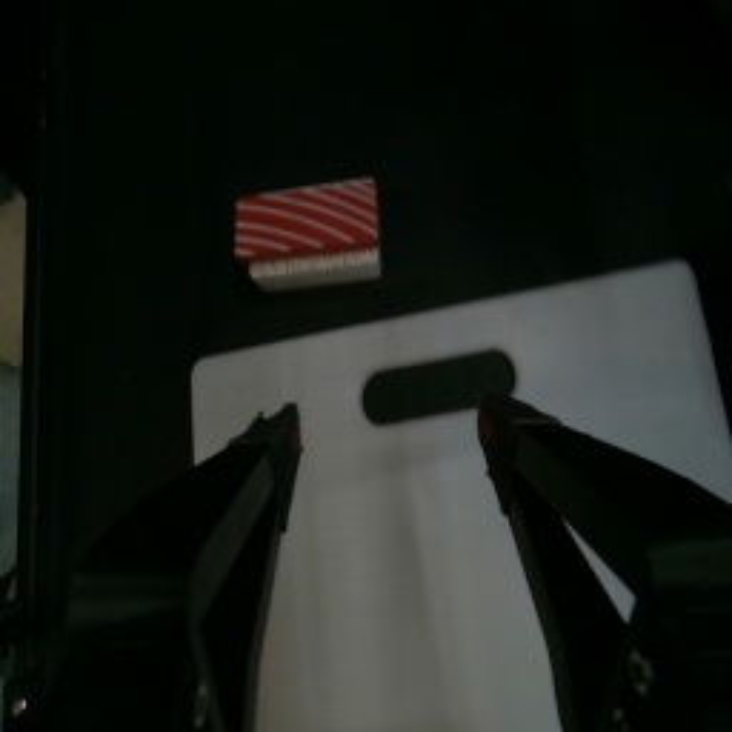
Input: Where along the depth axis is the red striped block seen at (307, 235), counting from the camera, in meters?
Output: The camera is 0.246 m from the red striped block seen at (307, 235).
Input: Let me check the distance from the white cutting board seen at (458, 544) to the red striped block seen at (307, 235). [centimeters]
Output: About 14.7 cm, straight-line.
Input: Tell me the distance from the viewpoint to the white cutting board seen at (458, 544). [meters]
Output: Approximately 0.232 m.
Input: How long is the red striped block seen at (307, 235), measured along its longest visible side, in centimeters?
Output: Maybe 8.1 cm.
